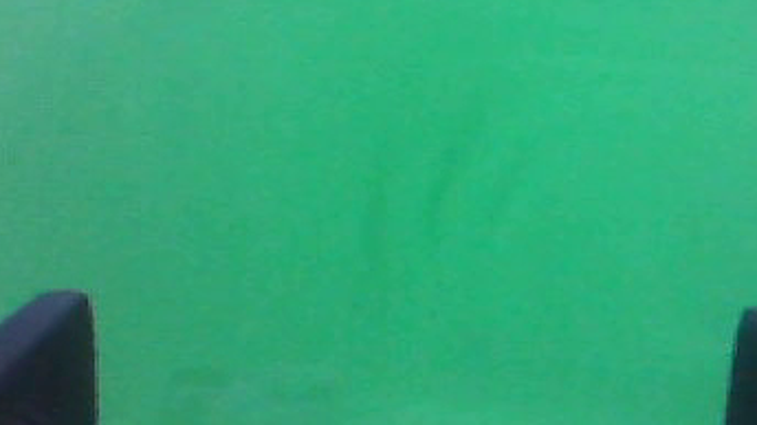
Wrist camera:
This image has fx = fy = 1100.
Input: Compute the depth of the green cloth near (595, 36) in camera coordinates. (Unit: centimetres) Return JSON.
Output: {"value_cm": 50.4}
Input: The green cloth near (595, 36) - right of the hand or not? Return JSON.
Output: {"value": true}
